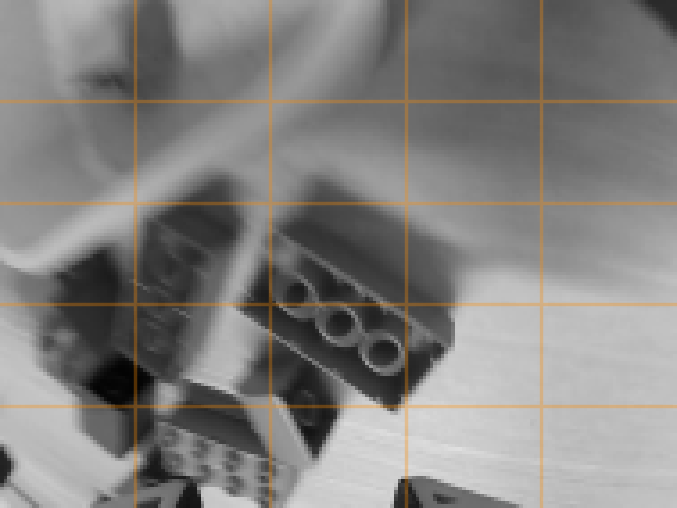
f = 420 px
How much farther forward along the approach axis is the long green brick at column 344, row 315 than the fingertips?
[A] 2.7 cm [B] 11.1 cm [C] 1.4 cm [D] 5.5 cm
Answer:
D
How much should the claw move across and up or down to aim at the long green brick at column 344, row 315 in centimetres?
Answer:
1.4 cm to the right; 1.9 cm up
